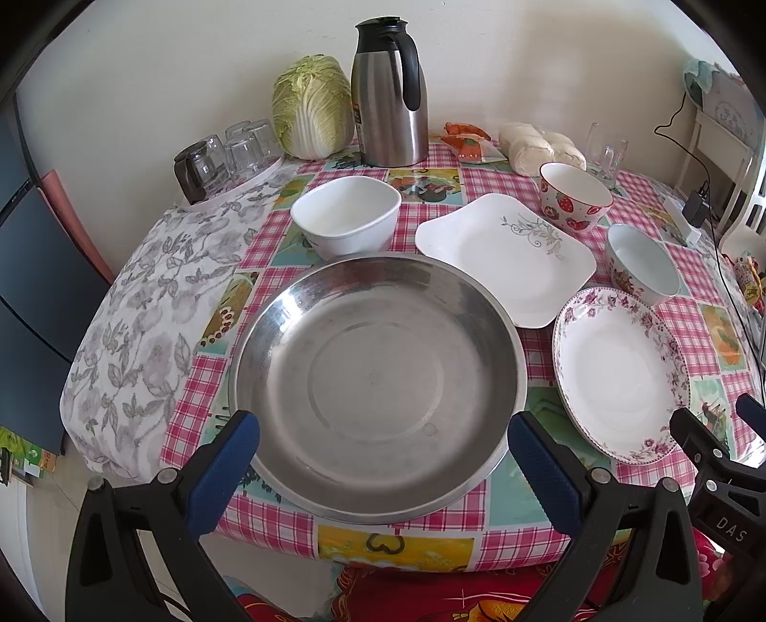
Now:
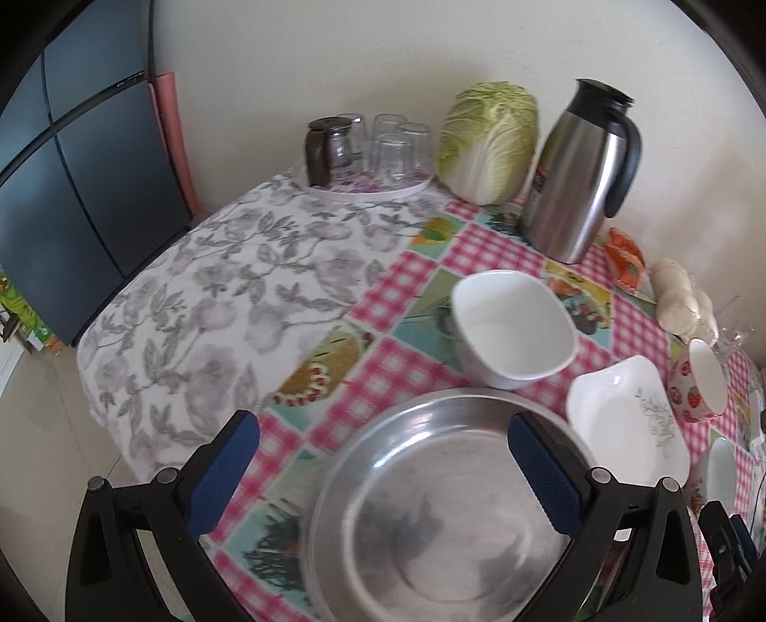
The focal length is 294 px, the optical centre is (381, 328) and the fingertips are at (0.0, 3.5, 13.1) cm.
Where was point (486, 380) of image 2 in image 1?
[334, 252]
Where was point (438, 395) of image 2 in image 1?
[300, 277]
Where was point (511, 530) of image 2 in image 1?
[413, 357]
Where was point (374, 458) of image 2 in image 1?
[272, 342]
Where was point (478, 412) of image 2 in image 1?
[340, 278]
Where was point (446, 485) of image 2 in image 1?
[340, 342]
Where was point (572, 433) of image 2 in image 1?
[430, 260]
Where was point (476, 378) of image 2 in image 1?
[329, 256]
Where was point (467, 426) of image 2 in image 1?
[339, 293]
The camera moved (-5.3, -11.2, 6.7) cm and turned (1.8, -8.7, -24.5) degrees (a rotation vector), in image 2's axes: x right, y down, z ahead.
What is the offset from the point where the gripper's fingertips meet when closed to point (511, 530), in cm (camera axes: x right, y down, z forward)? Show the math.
Same point in image 1: (413, 357)
Lens distortion: too large to triangulate
Depth by eye ≈ 17.8 cm
Right of the camera ≈ 10.4 cm
Down from the camera ≈ 16.2 cm
From the fingertips = (right, down, depth) − fingertips = (10.4, 16.2, 17.8) − (0.0, 3.5, 13.1) = (10.4, 12.7, 4.7) cm
Would the fingertips close on that exact spot? no
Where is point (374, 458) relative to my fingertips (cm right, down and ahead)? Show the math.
Same point in image 1: (272, 342)
Lens distortion: too large to triangulate
Depth by eye ≈ 20.5 cm
Right of the camera ≈ -0.6 cm
Down from the camera ≈ 9.7 cm
From the fingertips = (right, down, depth) − fingertips = (-0.6, 9.7, 20.5) − (0.0, 3.5, 13.1) = (-0.6, 6.2, 7.4) cm
Would the fingertips close on that exact spot? no
